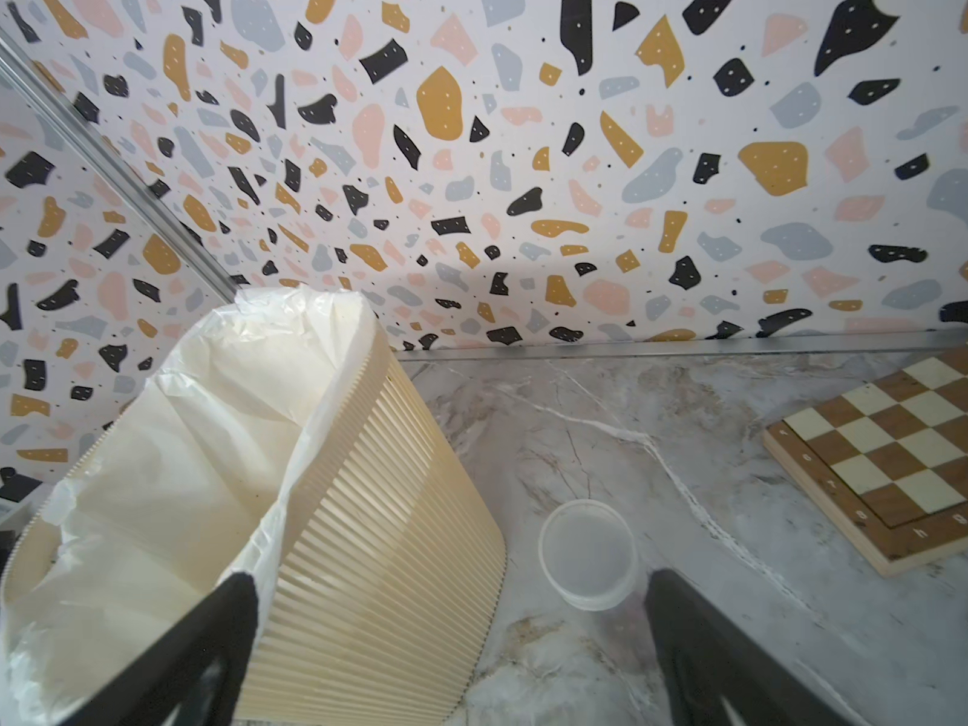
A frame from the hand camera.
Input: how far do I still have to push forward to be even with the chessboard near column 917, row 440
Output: 20.1 cm
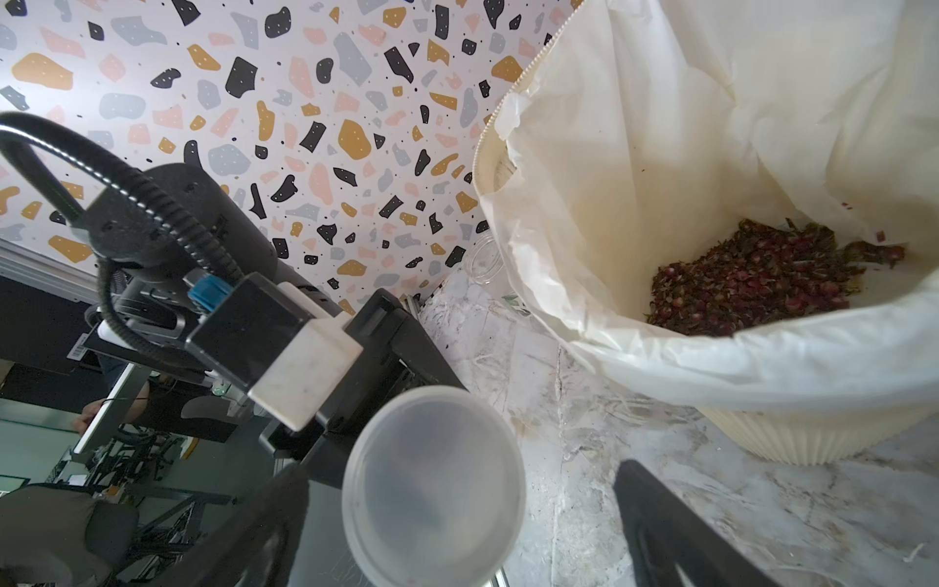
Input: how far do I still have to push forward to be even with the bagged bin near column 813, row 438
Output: 8.1 cm
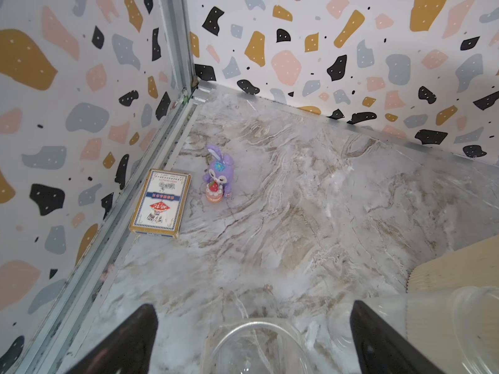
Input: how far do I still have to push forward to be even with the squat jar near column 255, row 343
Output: 8.3 cm
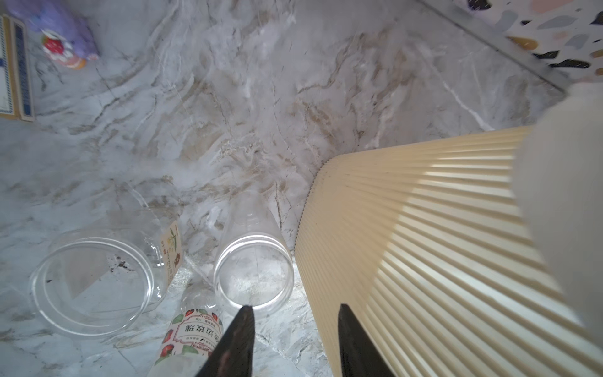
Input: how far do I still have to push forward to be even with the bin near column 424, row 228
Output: 3.2 cm
